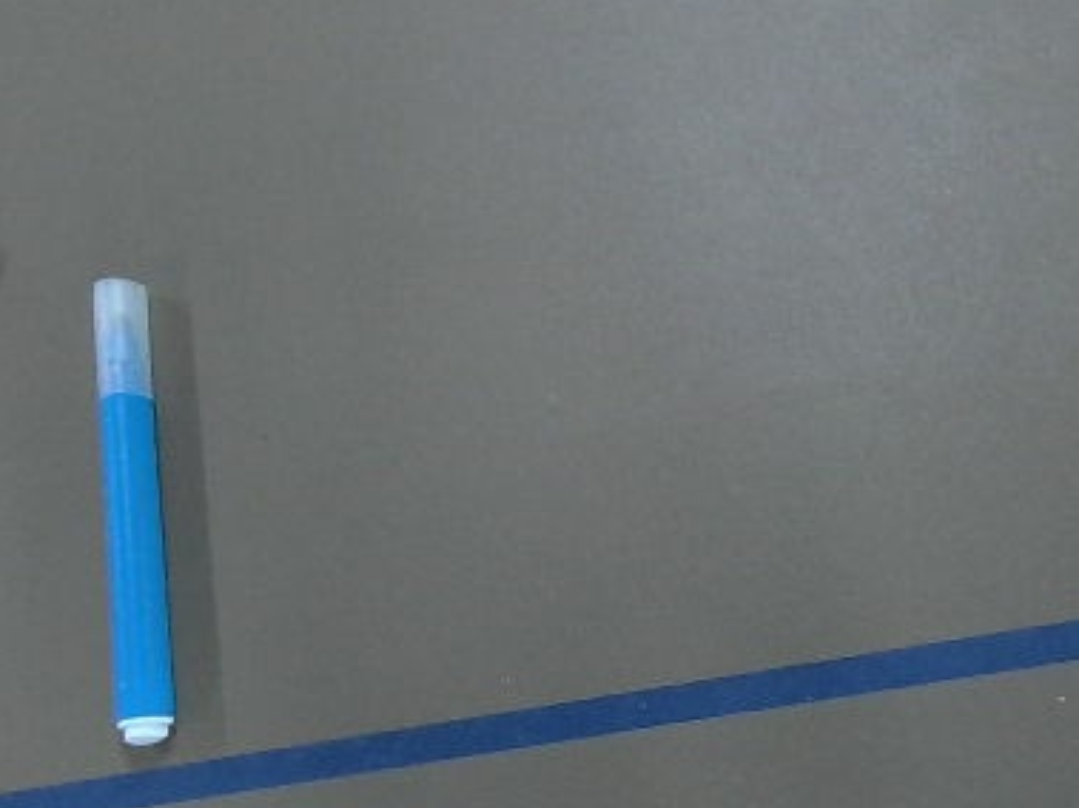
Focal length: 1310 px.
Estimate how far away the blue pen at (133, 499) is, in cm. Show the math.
True span ~ 13.4 cm
Edge pixels: (122, 279), (146, 745)
Span in the image = sqrt((146 - 122)**2 + (745 - 279)**2) = 467 px
Depth = focal length * true span / span in the image = 1310 * 13.4 / 467 = 37.6 cm
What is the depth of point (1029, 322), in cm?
35.2
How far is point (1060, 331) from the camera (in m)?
0.351
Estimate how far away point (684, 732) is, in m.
0.343
